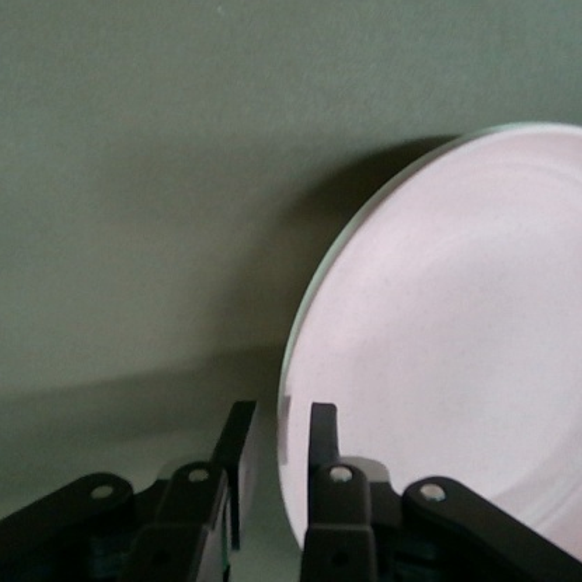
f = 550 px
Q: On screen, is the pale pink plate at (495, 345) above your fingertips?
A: Yes.
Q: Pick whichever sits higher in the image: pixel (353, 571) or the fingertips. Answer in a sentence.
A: In the image, the fingertips appear higher than pixel (353, 571).
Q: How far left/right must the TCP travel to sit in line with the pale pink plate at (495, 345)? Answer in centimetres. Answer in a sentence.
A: The TCP must translate sideways to align with the pale pink plate at (495, 345), by 8.1 cm right.
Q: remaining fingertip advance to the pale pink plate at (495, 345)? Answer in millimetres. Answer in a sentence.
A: The along-axis distance from the fingertips to the pale pink plate at (495, 345) works out to 54 mm.
